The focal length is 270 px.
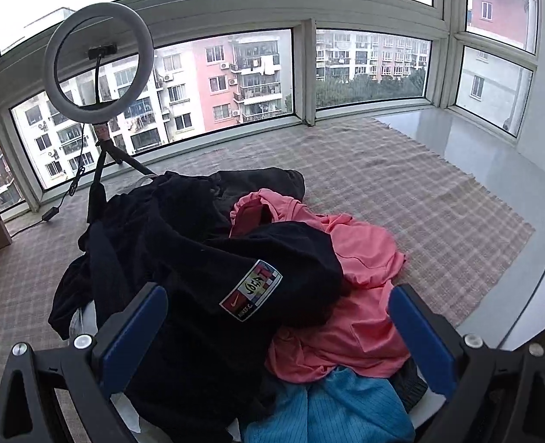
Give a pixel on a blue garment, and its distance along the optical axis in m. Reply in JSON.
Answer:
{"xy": [331, 424], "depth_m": 0.227}

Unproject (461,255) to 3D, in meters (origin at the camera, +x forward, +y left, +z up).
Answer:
(0.397, -0.345, -0.067)

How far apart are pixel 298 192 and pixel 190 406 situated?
1.277 ft

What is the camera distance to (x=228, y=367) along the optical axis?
0.239m

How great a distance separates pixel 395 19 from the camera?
0.664 meters

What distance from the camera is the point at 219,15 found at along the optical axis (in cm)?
49.5

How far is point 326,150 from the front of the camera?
69.2 cm

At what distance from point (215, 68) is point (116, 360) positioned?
30.38 inches

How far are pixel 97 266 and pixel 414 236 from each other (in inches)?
19.94

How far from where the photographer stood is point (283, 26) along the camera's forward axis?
0.613 meters

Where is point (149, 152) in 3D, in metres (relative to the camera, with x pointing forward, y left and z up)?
(0.728, 0.375, 0.206)

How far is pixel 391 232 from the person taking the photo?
1.504 ft

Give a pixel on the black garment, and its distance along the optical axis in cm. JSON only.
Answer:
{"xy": [190, 265], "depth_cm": 25.2}

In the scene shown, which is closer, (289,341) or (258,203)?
(289,341)

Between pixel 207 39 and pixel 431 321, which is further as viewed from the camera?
pixel 207 39

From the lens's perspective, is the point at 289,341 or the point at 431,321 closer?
the point at 431,321

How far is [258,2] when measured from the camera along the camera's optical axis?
0.506 m

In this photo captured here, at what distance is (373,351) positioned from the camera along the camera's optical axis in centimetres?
26.1

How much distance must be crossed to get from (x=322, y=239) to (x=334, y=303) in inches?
3.18
